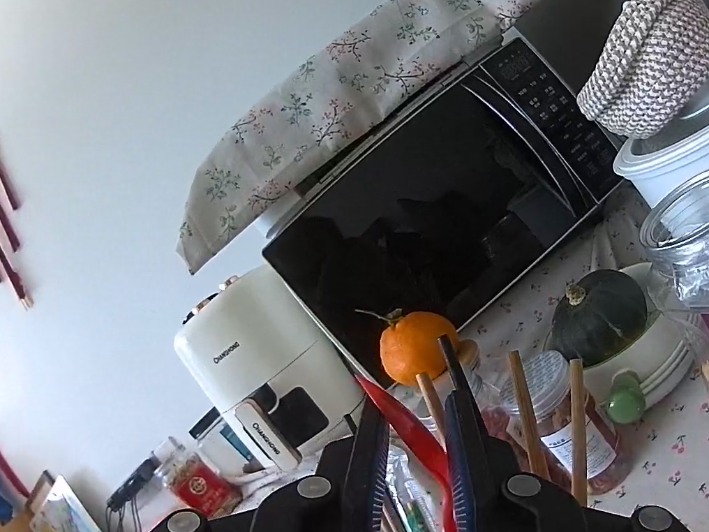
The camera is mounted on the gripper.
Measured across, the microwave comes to 25.9 centimeters.
